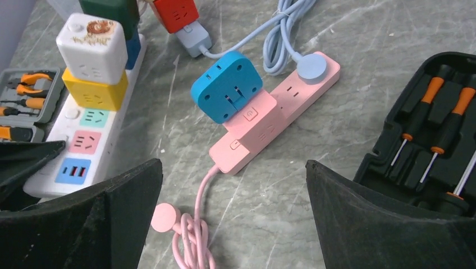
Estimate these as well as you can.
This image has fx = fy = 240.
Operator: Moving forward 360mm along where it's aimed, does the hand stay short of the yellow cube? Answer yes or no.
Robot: no
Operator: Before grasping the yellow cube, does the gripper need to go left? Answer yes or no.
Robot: yes
